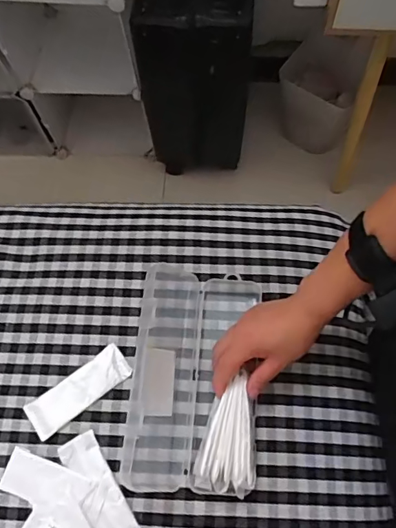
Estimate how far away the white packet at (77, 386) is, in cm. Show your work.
Endpoints: (31, 425), (124, 357)
True size ≈ 13.4 cm
Size in pixels = √((124 − 31)² + (425 − 357)²) = 115 px
Focal length ≈ 480 px
Distance = focal length × true size / size in pixels = 480 × 13.4 / 115 = 55.9 cm
